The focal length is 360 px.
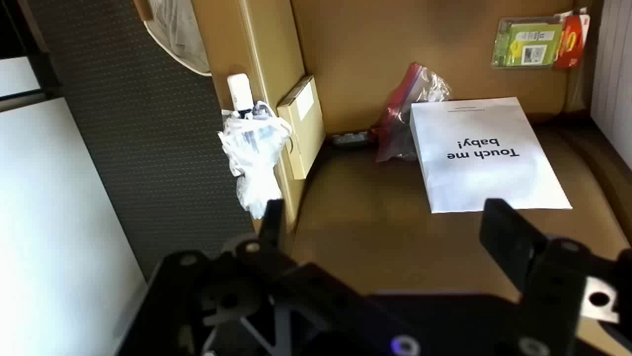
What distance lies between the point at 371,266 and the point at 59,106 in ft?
5.687

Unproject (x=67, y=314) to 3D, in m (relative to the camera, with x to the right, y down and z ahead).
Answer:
(-1.086, 0.589, 1.571)

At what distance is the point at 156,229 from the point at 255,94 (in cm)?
151.0

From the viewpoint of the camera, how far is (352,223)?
2.364ft

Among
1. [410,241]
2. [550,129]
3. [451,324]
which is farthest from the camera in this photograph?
[550,129]

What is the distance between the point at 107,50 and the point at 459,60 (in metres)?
1.466

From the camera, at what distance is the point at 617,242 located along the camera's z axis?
583 millimetres

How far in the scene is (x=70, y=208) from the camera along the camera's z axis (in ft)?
5.451

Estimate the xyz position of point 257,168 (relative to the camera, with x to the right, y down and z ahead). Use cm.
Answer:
(-11.1, -1.9, 66.6)

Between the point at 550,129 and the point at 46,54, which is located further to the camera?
the point at 46,54

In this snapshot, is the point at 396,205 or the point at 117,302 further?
the point at 117,302

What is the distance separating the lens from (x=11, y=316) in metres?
1.348

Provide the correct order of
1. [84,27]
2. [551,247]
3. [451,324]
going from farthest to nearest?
[84,27]
[551,247]
[451,324]

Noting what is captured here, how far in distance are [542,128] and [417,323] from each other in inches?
35.14

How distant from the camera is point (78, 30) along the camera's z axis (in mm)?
1569

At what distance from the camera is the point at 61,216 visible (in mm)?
1609

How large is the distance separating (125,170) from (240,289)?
1.942 m

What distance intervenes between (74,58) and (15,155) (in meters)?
0.500

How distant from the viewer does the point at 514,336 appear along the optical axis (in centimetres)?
7.2

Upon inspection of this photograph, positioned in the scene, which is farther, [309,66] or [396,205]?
[309,66]

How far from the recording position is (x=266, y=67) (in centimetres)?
68.2

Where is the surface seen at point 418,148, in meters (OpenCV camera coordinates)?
(0.211, -0.063, 0.761)

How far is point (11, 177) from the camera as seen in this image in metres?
1.408
